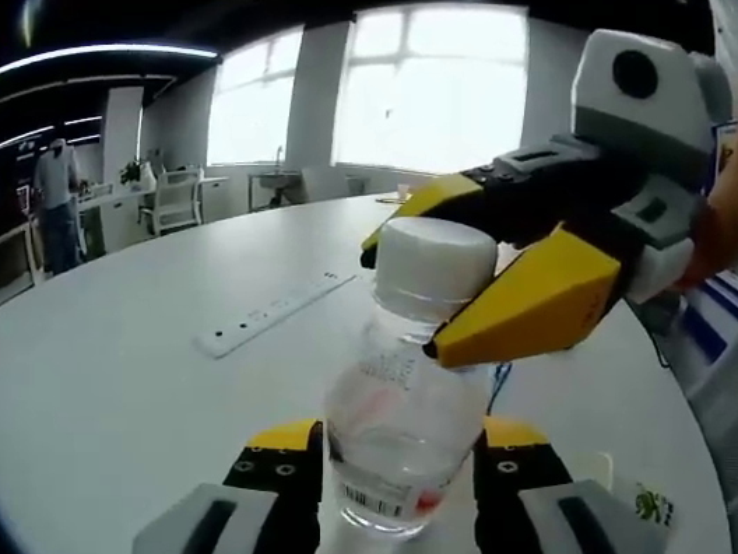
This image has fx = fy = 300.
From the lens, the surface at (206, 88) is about 3420 mm away.
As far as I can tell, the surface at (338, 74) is 2478 mm from the camera.
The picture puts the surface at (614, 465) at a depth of 149 mm.
